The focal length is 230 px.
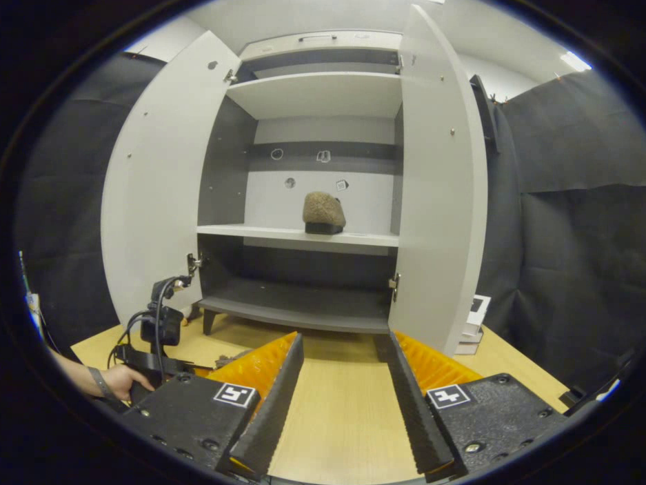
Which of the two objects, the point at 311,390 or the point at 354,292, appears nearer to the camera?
the point at 311,390

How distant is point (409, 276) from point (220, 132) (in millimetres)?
605

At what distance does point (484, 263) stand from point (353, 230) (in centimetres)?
70.6

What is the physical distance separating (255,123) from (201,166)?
1.160ft

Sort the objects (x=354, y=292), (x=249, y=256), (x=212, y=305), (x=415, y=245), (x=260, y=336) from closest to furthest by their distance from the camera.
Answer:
(x=415, y=245) < (x=212, y=305) < (x=260, y=336) < (x=354, y=292) < (x=249, y=256)

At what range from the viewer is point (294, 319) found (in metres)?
0.44

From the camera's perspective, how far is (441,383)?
7.0 centimetres

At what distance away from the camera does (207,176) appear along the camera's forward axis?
484 mm

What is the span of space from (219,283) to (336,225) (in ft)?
1.33

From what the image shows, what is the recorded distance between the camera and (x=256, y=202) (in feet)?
2.36

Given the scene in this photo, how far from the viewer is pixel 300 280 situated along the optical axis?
711mm

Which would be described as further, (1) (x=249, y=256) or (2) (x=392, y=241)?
(1) (x=249, y=256)

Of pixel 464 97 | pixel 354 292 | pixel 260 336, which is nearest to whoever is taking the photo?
pixel 464 97

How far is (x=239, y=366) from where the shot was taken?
9.5 centimetres

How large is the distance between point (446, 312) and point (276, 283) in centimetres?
56.1

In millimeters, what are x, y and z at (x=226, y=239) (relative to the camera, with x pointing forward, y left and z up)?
(618, 290, 13)

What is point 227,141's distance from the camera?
539 mm

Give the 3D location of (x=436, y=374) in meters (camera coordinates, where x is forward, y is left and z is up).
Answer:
(0.079, -0.054, -0.074)

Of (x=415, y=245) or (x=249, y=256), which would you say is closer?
(x=415, y=245)

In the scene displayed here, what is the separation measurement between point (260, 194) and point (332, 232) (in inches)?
16.37

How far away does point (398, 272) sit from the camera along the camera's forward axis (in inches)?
15.28

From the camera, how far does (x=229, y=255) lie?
0.64 metres

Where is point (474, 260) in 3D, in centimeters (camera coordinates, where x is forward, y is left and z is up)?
(15.2, -12.6, -1.6)
